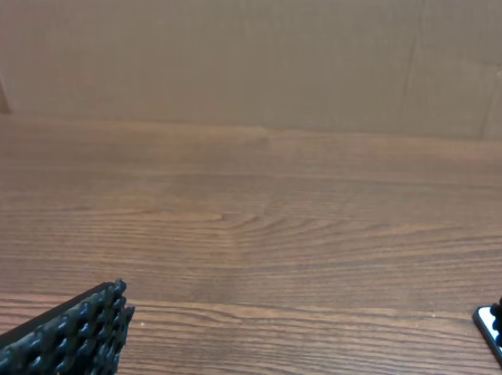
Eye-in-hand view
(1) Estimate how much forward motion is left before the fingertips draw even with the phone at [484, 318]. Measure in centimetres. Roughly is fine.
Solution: 14 cm
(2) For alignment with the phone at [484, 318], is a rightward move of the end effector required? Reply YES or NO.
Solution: YES
